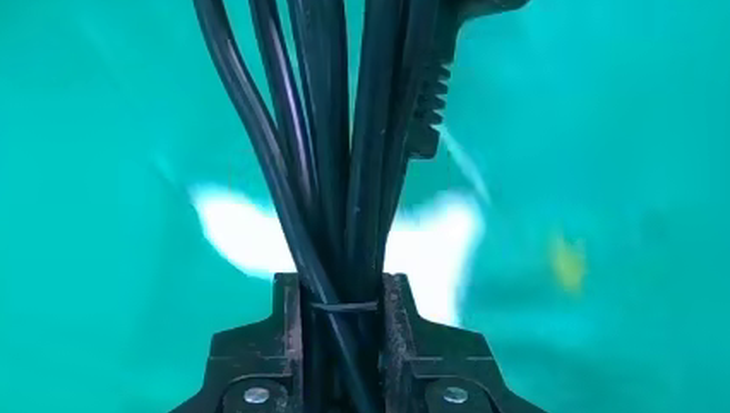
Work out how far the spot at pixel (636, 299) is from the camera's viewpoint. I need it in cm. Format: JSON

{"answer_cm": 25.5}

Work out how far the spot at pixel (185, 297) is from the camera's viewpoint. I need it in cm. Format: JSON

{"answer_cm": 28.1}

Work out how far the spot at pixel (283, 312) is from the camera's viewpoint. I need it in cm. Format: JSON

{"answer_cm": 14.6}

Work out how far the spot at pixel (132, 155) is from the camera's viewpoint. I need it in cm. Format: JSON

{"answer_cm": 29.6}

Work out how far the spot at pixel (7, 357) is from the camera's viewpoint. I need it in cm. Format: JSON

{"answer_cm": 28.8}

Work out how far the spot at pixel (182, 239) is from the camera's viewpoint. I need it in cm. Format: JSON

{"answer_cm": 28.6}

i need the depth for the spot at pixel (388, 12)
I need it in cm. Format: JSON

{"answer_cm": 13.9}

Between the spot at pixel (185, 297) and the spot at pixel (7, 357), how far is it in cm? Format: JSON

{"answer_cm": 8.2}

